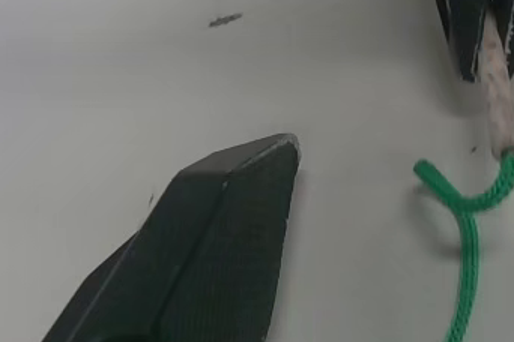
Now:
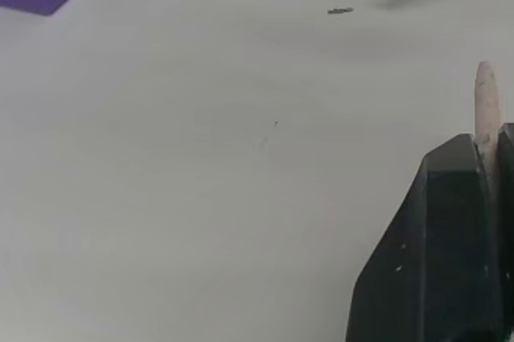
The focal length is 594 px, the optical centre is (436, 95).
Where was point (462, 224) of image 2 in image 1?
on the gripper
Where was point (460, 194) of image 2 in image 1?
on the gripper
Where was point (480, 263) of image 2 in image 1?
on the gripper
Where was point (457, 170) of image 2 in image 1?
on the gripper
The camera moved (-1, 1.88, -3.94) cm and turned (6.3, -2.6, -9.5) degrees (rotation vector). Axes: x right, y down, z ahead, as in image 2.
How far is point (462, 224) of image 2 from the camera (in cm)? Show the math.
Match in image 1: it moves with the camera, so can't triangulate
Depth ≈ 6.8 cm
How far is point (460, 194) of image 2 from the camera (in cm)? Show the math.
Match in image 1: it moves with the camera, so can't triangulate
Depth ≈ 7.2 cm
